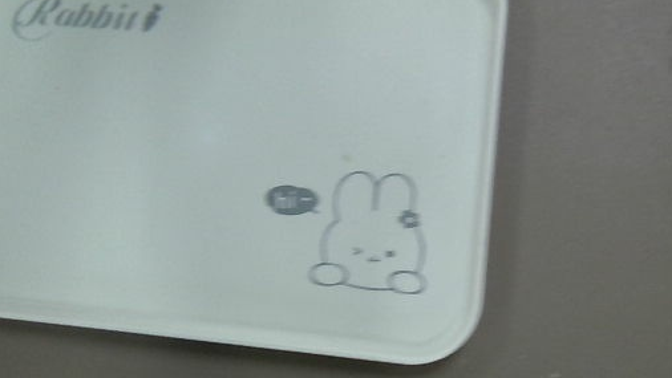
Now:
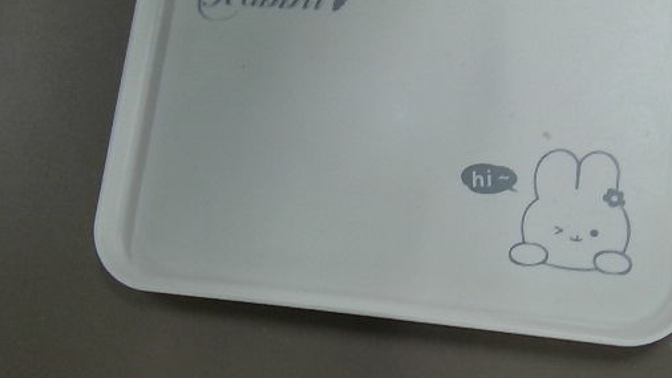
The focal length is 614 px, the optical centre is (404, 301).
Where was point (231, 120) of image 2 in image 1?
[45, 142]
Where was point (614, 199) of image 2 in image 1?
[409, 221]
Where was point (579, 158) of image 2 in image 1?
[377, 180]
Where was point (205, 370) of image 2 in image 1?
out of view
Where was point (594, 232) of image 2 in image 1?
[390, 253]
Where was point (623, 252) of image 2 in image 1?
[417, 272]
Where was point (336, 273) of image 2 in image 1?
[146, 295]
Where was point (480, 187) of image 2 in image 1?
[283, 209]
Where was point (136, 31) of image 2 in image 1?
out of view
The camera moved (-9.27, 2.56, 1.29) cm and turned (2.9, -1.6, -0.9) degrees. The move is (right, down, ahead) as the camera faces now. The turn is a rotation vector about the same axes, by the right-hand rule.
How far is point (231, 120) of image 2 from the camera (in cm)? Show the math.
In image 1: (45, 142)
Lens distortion: small
Corrected for the turn = (45, 142) rotated by (-2.9, 1.6, 0.9) degrees = (74, 172)
Parallax in x = 74 − 231 = -157 px
Pixels from centre = 74 − 404 = -330 px
Depth = (focal length × move right − pixels from centre × move ahead) / parallax = (614 × (-9.27) − (-330) × 1.29) / (-157) = (-5691.78 − (-425.7)) / (-157) = -5266.08 / (-157) = 33.5 cm
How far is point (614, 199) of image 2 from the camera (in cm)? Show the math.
In image 1: (409, 221)
Lens distortion: small
Corrected for the turn = (409, 221) rotated by (-2.9, 1.6, 0.9) degrees = (427, 253)
Parallax in x = 427 − 614 = -187 px
Pixels from centre = 427 − 404 = 23 px
Depth = (focal length × move right − pixels from centre × move ahead) / parallax = (614 × (-9.27) − 23 × 1.29) / (-187) = (-5691.78 − 29.67) / (-187) = -5721.45 / (-187) = 30.6 cm
